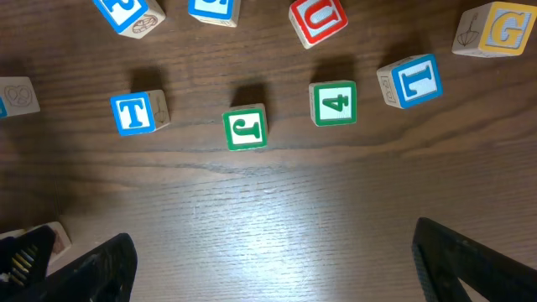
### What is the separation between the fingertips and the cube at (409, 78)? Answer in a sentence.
The gap is 162 millimeters.

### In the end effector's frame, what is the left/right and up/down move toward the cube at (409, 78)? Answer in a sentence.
Aligning the claw with the cube at (409, 78) in the gripper frame takes 99 millimeters to the right and 38 millimeters up.

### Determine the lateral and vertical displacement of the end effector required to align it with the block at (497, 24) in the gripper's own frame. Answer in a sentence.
Correction is 152 millimeters to the right and 72 millimeters up.

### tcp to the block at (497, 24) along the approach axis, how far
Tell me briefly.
126 millimeters along the approach axis.

